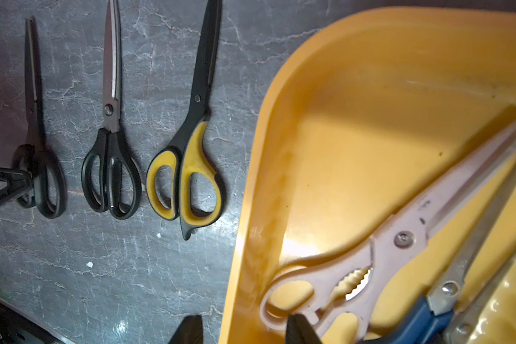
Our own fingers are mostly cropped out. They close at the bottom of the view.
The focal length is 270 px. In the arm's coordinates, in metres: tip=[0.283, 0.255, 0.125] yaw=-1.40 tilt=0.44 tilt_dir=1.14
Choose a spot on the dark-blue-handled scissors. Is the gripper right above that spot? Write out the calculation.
Dark-blue-handled scissors: at (431, 314)
Where the gripper would land: (297, 222)
Error right in the picture ≈ 0.087 m
Error up in the picture ≈ -0.044 m
Picture right, in the arm's axes = (cos(yaw), sin(yaw)) = (cos(-1.40), sin(-1.40)) = (0.170, -0.985)
Picture up, in the arm's axes = (-sin(yaw), cos(yaw)) = (0.985, 0.170)
Move = error right × picture right + error up × picture up = 0.087 × (0.170, -0.985) + (-0.044) × (0.985, 0.170) = (-0.029, -0.093) m
New position = tip + move = (0.283, 0.255) + (-0.029, -0.093) = (0.254, 0.162) m
Length of the move = √((-0.029)² + (-0.093)²) = 0.097 m
Lined up (within 0.02 m)? 0.097 ≥ 0.02, so no
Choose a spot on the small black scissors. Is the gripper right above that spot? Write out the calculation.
Small black scissors: at (34, 159)
Where the gripper would land: (297, 222)
Error right in the picture ≈ -0.262 m
Error up in the picture ≈ 0.028 m
Picture right, in the arm's axes = (cos(yaw), sin(yaw)) = (cos(-1.40), sin(-1.40)) = (0.170, -0.985)
Picture up, in the arm's axes = (-sin(yaw), cos(yaw)) = (0.985, 0.170)
Move = error right × picture right + error up × picture up = -0.262 × (0.170, -0.985) + 0.028 × (0.985, 0.170) = (-0.017, 0.263) m
New position = tip + move = (0.283, 0.255) + (-0.017, 0.263) = (0.266, 0.518) m
Length of the move = √((-0.017)² + 0.263²) = 0.264 m
Lined up (within 0.02 m)? 0.264 ≥ 0.02, so no
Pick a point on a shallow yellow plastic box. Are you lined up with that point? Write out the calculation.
Shallow yellow plastic box: at (383, 100)
Where the gripper would land: (297, 222)
Error right in the picture ≈ 0.046 m
Error up in the picture ≈ 0.078 m
Picture right, in the arm's axes = (cos(yaw), sin(yaw)) = (cos(-1.40), sin(-1.40)) = (0.170, -0.985)
Picture up, in the arm's axes = (-sin(yaw), cos(yaw)) = (0.985, 0.170)
Move = error right × picture right + error up × picture up = 0.046 × (0.170, -0.985) + 0.078 × (0.985, 0.170) = (0.085, -0.032) m
New position = tip + move = (0.283, 0.255) + (0.085, -0.032) = (0.368, 0.223) m
Length of the move = √(0.085² + (-0.032)²) = 0.091 m
Lined up (within 0.02 m)? 0.091 ≥ 0.02, so no
